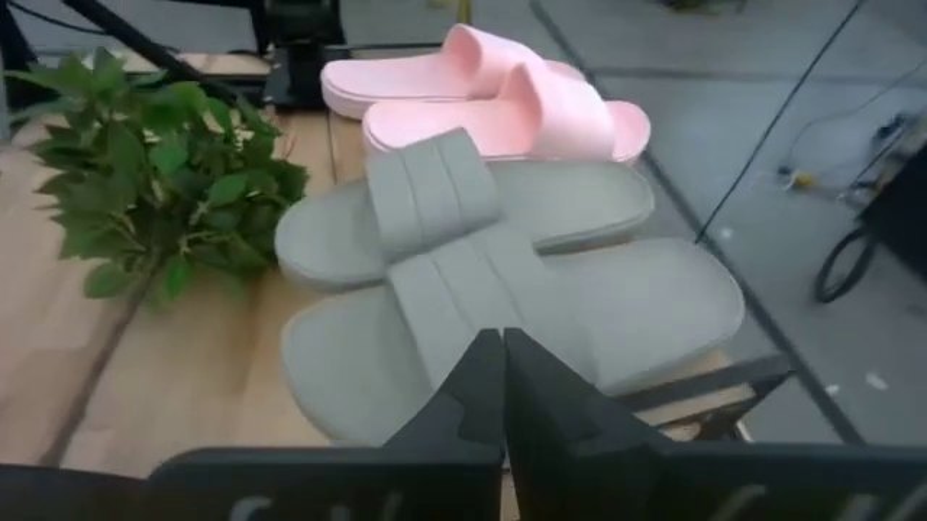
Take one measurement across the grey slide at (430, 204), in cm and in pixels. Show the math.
True size ≈ 26.0 cm
Endpoints: (277, 231), (634, 170)
Size in the image = √((634 − 277)² + (231 − 170)²) = 362 px
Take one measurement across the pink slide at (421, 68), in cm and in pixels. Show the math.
True size ≈ 19.6 cm
Endpoints: (321, 84), (532, 51)
Size in the image = √((532 − 321)² + (84 − 51)²) = 214 px
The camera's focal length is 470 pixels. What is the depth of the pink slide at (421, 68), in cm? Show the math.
Depth = focal length × true size / size in the image = 470 × 19.6 / 214 = 43.0 cm
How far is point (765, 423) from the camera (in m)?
1.375
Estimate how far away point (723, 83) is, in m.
3.092
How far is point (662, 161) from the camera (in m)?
2.357
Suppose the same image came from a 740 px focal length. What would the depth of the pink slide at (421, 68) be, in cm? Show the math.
Depth = focal length × true size / size in the image = 740 × 19.6 / 214 = 67.8 cm
